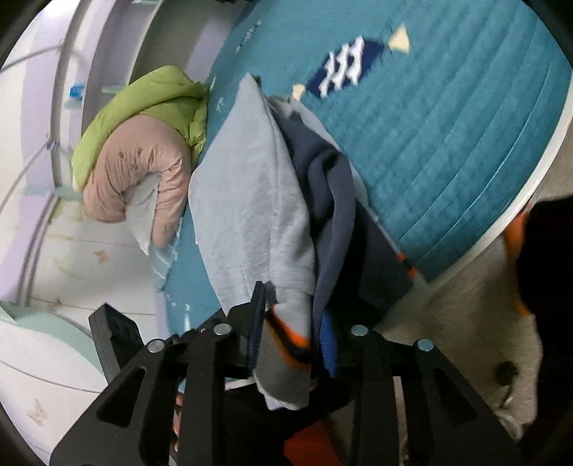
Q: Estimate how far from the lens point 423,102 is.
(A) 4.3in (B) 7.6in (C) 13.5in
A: A
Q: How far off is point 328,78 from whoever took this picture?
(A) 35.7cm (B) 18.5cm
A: B
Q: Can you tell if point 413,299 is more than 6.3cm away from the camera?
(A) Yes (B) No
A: A
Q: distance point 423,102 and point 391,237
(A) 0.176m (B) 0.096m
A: B
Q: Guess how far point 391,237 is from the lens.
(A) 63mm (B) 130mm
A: B
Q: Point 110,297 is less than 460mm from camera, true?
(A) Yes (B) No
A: B
